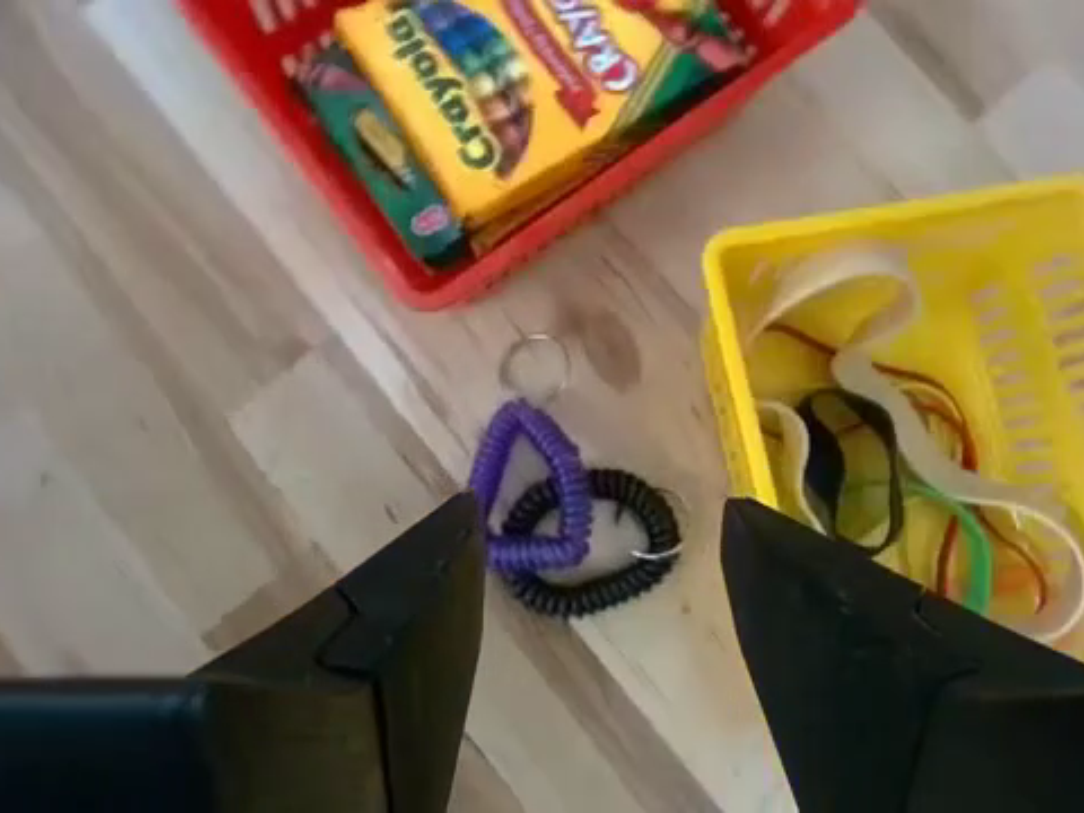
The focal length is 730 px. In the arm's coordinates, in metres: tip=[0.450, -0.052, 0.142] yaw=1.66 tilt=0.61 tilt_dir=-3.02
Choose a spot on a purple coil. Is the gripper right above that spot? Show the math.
Purple coil: pixel (518, 554)
Going straight down, the gripper lands at: (595, 572)
Error right in the image ≈ -0.023 m
Error up in the image ≈ 0.005 m
Image right, in the arm's axes = (cos(yaw), sin(yaw)) = (cos(1.66), sin(1.66)) = (-0.089, 0.996)
Image up, in the arm's axes = (-sin(yaw), cos(yaw)) = (-0.996, -0.089)
Move = error right · image right + error up · image up = -0.023 · (-0.089, 0.996) + 0.005 · (-0.996, -0.089) = (-0.003, -0.023) m
Target = tip + move = (0.450, -0.052) + (-0.003, -0.023) = (0.447, -0.075) m
Length of the move = √((-0.003)² + (-0.023)²) = 0.023 m
Lined up (within 0.02 m)? 0.023 ≥ 0.02, so no
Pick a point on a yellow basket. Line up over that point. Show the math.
Yellow basket: pixel (1030, 335)
Going straight down, the gripper lands at: (595, 572)
Error right in the image ≈ 0.132 m
Error up in the image ≈ 0.069 m
Image right, in the arm's axes = (cos(yaw), sin(yaw)) = (cos(1.66), sin(1.66)) = (-0.089, 0.996)
Image up, in the arm's axes = (-sin(yaw), cos(yaw)) = (-0.996, -0.089)
Move = error right · image right + error up · image up = 0.132 · (-0.089, 0.996) + 0.069 · (-0.996, -0.089) = (-0.080, 0.125) m
Target = tip + move = (0.450, -0.052) + (-0.080, 0.125) = (0.370, 0.073) m
Length of the move = √((-0.080)² + 0.125²) = 0.148 m
Lined up before moving (within 0.02 m)? 0.148 ≥ 0.02, so no
